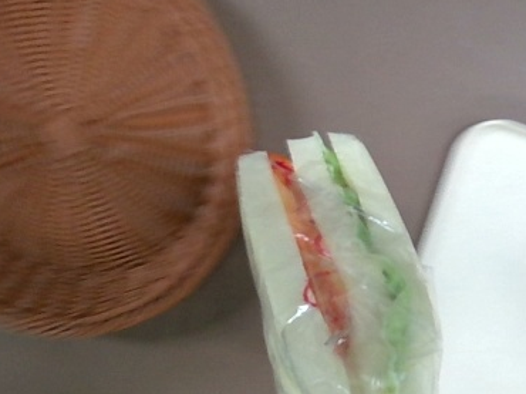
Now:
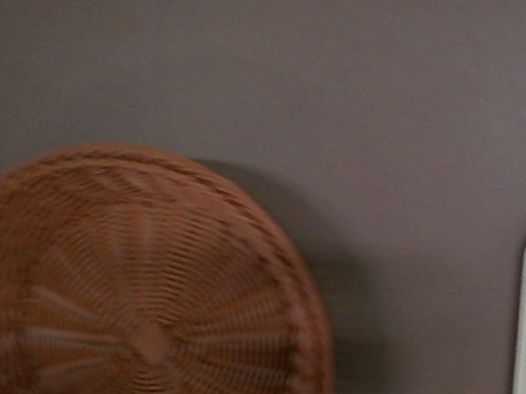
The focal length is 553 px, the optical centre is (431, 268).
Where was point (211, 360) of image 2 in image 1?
[121, 169]
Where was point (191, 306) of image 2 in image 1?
[112, 108]
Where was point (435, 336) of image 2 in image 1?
hidden
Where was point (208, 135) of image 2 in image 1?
out of view
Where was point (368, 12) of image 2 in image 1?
out of view
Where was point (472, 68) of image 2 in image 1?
out of view
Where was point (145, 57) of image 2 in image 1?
out of view
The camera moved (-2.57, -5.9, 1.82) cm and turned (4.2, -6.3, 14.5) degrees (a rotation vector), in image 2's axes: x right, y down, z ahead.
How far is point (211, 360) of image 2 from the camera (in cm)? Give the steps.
Same point in image 1: (121, 169)
Lens distortion: small
Corrected for the turn = (121, 169) rotated by (-4.2, 6.3, -14.5) degrees = (189, 282)
Disparity in y = 282 - 360 = -78 px
Pixels from centre = 282 - 268 = 14 px
Depth = (focal length * move down - pixels from centre * move ahead) / disparity = (553 * (-5.9) - 14 * 1.82) / (-78) = (-3262.7 - 25.48) / (-78) = -3288.18 / (-78) = 42.2 cm
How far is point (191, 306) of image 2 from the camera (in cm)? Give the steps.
Same point in image 1: (112, 108)
Lens distortion: small
Corrected for the turn = (112, 108) rotated by (-4.2, 6.3, -14.5) degrees = (169, 230)
Disparity in y = 230 - 306 = -76 px
Pixels from centre = 230 - 268 = -38 px
Depth = (focal length * move down - pixels from centre * move ahead) / disparity = (553 * (-5.9) - (-38) * 1.82) / (-76) = (-3262.7 - (-69.16)) / (-76) = -3193.54 / (-76) = 42.0 cm
